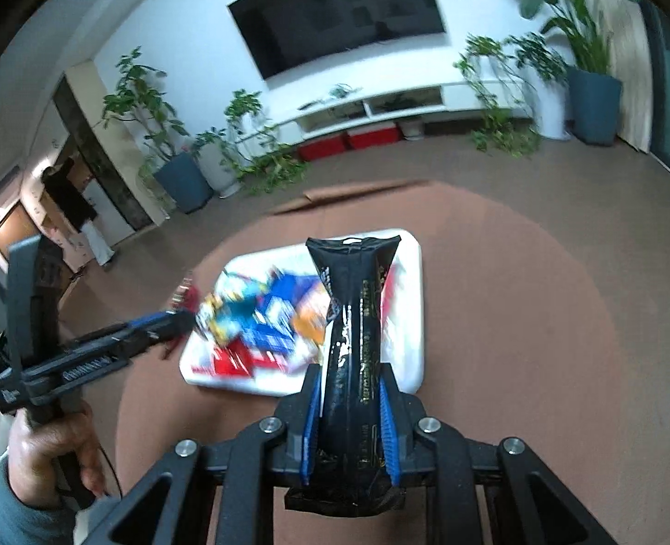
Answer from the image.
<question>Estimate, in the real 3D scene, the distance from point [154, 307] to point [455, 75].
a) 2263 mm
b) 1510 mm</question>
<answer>a</answer>
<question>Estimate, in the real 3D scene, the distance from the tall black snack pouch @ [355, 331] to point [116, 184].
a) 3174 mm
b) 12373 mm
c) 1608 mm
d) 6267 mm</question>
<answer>a</answer>
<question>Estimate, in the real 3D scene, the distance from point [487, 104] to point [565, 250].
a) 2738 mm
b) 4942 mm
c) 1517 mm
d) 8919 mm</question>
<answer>c</answer>
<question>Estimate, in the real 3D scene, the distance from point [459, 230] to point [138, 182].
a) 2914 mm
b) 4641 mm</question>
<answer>a</answer>
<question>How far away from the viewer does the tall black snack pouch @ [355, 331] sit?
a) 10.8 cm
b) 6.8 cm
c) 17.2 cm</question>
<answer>a</answer>
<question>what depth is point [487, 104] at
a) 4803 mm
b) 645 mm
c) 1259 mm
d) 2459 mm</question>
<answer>c</answer>
